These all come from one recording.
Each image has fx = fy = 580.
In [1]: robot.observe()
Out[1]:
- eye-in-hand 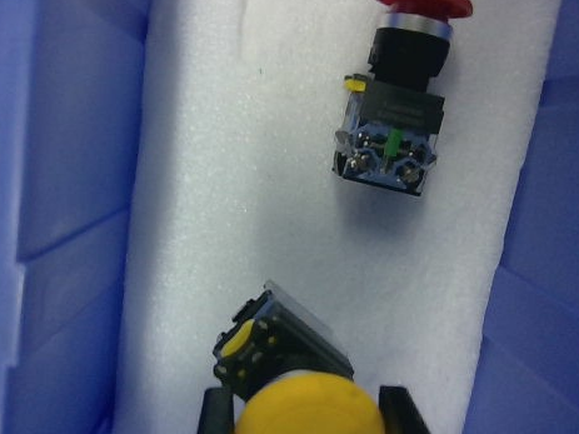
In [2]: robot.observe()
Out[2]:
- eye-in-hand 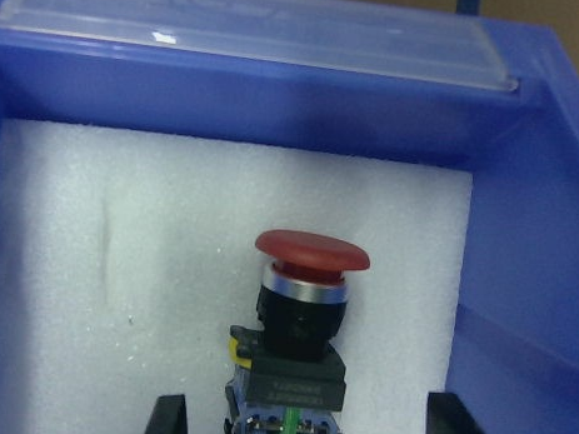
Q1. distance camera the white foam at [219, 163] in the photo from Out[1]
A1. Roughly 25.5 centimeters.

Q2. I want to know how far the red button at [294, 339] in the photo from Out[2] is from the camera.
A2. Roughly 19.2 centimeters.

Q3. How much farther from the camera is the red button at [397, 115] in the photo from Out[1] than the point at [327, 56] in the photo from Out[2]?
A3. 5.3 centimeters.

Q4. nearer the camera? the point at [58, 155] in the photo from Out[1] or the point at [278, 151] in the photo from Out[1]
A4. The point at [58, 155] in the photo from Out[1].

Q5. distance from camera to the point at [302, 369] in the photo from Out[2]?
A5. Roughly 19.1 centimeters.

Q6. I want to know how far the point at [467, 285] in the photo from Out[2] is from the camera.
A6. Roughly 22.1 centimeters.

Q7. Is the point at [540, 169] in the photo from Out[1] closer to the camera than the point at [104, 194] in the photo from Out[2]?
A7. No.

